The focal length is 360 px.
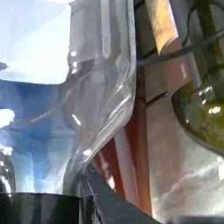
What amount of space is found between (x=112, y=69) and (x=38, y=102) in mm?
25

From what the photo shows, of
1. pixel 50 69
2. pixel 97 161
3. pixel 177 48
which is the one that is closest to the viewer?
pixel 50 69

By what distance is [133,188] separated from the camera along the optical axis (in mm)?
248

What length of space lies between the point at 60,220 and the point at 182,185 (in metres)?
0.187

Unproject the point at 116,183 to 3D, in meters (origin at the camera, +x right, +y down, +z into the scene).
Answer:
(0.002, 0.049, 0.250)

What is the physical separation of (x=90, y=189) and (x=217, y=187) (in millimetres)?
181

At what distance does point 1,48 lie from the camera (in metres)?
0.102

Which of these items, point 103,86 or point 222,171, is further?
point 222,171

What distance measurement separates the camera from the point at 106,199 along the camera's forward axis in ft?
0.323

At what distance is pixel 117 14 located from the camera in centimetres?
11.6

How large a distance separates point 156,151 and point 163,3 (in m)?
0.121

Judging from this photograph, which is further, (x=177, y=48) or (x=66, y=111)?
(x=177, y=48)

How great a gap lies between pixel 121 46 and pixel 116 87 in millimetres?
13

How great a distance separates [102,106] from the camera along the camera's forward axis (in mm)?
113

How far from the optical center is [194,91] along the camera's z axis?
205mm

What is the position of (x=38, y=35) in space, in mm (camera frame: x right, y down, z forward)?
(-22, -22, 105)

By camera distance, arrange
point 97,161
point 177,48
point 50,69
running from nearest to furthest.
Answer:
point 50,69
point 177,48
point 97,161

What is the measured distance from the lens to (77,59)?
10.7 centimetres

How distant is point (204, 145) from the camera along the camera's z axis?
0.217 meters

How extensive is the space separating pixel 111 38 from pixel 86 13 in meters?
0.010

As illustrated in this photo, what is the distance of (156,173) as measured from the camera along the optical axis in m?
0.290

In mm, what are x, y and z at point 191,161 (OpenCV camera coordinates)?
(57, 37, 277)

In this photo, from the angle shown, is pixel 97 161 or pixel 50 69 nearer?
pixel 50 69
